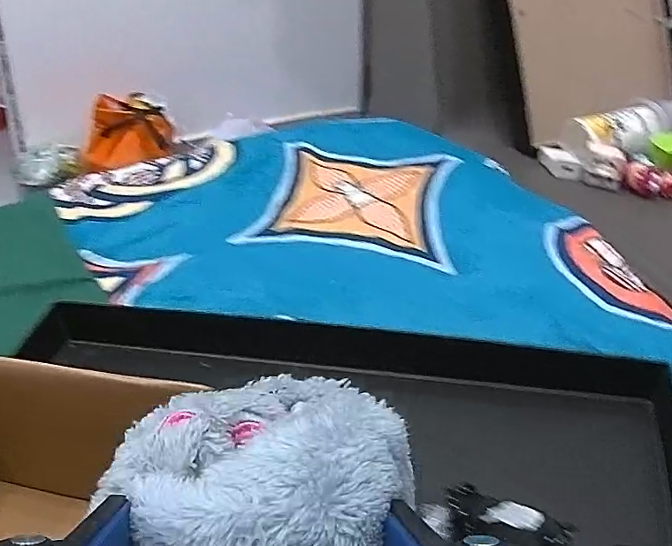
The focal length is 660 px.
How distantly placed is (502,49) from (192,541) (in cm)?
77.0

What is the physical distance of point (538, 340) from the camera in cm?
44.6

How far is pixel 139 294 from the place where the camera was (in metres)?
0.495

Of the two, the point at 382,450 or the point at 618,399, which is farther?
the point at 618,399

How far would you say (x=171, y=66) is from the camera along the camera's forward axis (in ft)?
5.001

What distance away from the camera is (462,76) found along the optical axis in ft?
2.583

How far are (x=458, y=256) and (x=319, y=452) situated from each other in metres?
0.419

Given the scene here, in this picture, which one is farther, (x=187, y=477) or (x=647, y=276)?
(x=647, y=276)

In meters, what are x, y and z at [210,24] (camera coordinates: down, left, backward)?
(-0.618, 0.291, -1.522)

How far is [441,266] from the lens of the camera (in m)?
0.520

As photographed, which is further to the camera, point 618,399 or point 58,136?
point 58,136

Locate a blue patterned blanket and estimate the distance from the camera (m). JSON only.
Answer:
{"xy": [371, 229], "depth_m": 0.563}

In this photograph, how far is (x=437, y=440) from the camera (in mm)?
366

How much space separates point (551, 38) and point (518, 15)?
0.206 feet

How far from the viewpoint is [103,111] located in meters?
1.364

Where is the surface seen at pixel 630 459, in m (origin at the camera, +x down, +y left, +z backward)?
(0.104, -0.177, -0.351)

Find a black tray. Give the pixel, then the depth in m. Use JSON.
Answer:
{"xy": [548, 414], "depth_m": 0.379}

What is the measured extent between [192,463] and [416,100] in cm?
158.7

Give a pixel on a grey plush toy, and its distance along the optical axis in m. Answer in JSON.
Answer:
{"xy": [265, 520], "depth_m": 0.117}

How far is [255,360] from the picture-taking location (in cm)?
41.9
